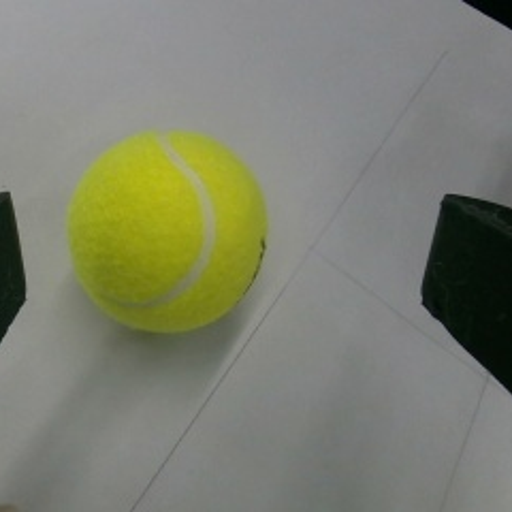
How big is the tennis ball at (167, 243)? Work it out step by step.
Real size ≈ 5.9 cm
Edge pixels: (167, 133), (167, 331)
Apparent size = 331 - 133 = 198 px
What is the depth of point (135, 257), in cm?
12.7
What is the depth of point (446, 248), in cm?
8.8
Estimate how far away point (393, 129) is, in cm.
25.2
